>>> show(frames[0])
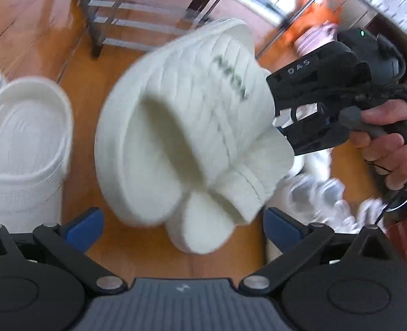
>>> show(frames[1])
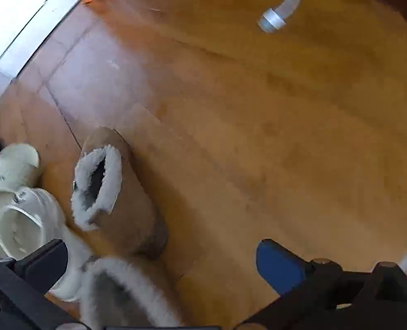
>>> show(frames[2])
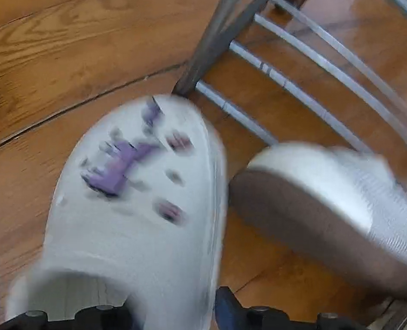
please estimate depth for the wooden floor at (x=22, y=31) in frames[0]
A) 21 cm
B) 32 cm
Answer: B
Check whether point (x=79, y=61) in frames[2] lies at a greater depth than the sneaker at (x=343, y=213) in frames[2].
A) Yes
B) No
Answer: A
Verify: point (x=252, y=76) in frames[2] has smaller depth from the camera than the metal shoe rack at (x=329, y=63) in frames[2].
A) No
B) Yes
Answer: B
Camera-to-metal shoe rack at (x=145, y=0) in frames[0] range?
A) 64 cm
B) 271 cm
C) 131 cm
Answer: A
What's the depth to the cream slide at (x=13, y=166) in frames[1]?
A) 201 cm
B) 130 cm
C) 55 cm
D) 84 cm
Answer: C
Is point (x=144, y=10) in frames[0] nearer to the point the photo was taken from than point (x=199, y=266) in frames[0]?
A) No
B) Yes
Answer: A
